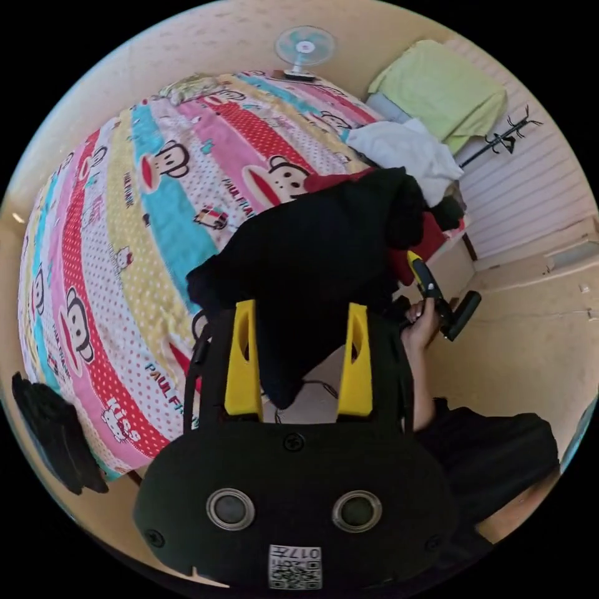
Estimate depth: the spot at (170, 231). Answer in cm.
Approx. 30.1 centimetres
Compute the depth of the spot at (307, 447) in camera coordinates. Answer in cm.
Approx. 4.4 centimetres
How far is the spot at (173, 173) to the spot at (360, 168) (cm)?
Approx. 56.5 centimetres
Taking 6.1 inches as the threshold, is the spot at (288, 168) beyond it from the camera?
Yes
